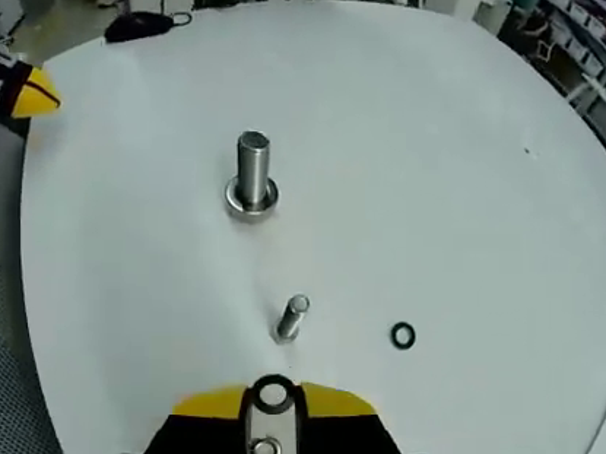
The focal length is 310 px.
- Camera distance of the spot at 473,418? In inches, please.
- 6.7 in
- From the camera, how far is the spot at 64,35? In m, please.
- 2.008 m
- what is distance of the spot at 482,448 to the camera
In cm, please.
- 15.7 cm
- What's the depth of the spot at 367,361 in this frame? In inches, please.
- 7.2 in
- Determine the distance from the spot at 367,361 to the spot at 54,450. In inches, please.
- 9.1 in
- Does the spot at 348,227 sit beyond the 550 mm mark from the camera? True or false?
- False
